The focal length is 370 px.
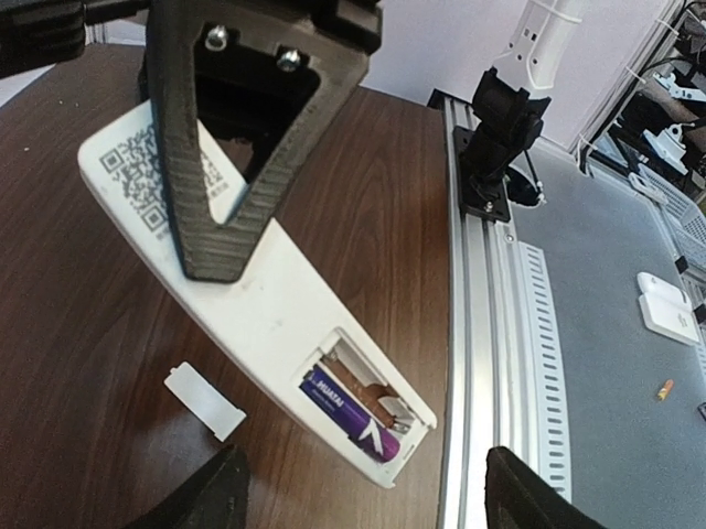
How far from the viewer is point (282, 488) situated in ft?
0.721

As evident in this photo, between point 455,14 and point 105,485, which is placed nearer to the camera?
point 105,485

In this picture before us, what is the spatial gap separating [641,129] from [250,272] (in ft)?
4.607

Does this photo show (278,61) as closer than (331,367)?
Yes

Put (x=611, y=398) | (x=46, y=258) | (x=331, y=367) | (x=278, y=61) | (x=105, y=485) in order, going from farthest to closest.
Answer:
(x=611, y=398), (x=46, y=258), (x=105, y=485), (x=331, y=367), (x=278, y=61)

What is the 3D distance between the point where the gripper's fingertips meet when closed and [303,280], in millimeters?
56

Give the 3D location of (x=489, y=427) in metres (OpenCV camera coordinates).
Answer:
(0.106, 0.127, 0.282)

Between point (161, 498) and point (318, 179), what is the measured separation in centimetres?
34.0

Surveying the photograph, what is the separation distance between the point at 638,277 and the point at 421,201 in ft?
1.192

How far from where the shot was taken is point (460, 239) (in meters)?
0.402

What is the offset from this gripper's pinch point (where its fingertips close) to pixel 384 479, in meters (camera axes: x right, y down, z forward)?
(0.007, 0.020, 0.026)

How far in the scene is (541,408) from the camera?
0.991 feet

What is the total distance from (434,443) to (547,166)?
1.692 ft

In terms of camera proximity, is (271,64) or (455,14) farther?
(455,14)

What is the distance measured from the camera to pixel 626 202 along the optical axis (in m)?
0.606

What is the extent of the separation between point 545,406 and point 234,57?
0.352 meters

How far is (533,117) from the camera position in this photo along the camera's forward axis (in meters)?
0.366

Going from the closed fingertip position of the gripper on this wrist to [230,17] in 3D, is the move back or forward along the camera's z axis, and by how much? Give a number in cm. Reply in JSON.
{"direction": "back", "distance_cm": 1.7}

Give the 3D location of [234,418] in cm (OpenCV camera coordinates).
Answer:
(-9.0, 10.0, 23.8)

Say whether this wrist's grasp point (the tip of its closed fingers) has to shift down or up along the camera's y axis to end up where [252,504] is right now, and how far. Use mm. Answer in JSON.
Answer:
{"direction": "down", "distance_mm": 99}

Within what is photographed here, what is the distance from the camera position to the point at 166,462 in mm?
207

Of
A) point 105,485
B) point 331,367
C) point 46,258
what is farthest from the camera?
point 46,258

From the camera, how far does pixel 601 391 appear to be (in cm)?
32.9

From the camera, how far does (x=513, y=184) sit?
49.8 centimetres

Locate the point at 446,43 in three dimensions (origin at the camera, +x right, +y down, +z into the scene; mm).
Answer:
(142, -393, 534)

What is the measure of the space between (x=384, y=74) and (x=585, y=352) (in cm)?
54.2

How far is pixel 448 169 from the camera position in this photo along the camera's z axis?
479 mm
